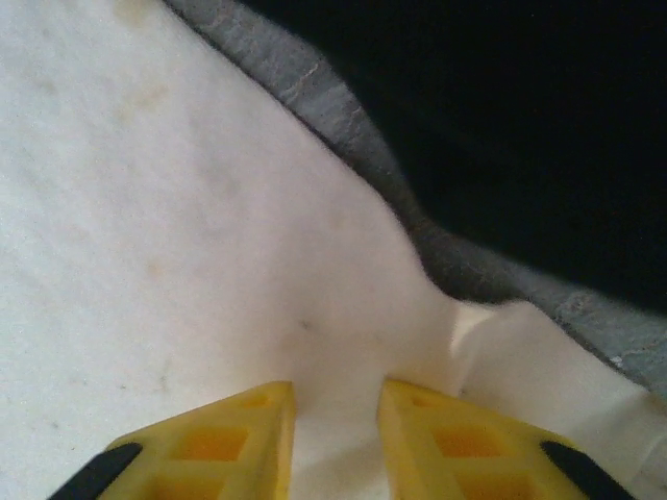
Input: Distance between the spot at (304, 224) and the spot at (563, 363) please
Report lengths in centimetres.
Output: 6.0 cm
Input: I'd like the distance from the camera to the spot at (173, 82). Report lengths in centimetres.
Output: 8.2 cm
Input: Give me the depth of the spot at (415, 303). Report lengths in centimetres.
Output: 8.5 cm
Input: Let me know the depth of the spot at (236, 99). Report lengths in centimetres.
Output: 8.1 cm
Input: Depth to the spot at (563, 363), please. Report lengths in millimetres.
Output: 83 mm
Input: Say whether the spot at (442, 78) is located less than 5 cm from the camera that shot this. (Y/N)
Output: N
